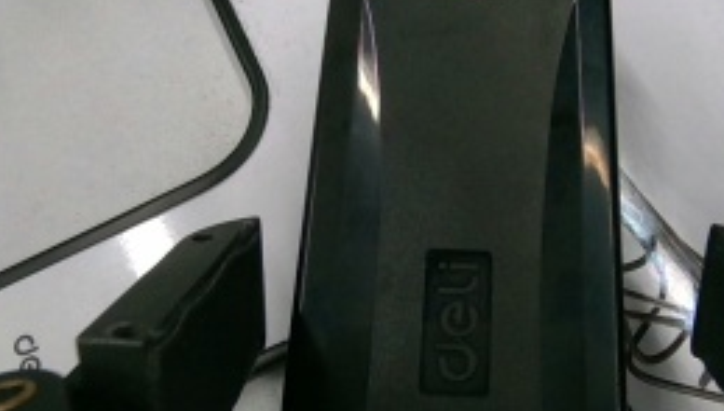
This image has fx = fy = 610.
**How far does the camera sit from the black eraser at x=462, y=222?**
0.092 metres

**how about point x=596, y=157, is it farther than 0.039 metres from the camera
Yes or no?**
yes

**dist point x=364, y=387 to the black eraser at x=462, y=222?**
0.028 metres

**Let me know the depth of point x=389, y=213.**
0.094 metres

**please estimate depth for point x=364, y=387**
0.087 metres

**closer one? point x=451, y=283 / point x=708, y=149**
point x=451, y=283

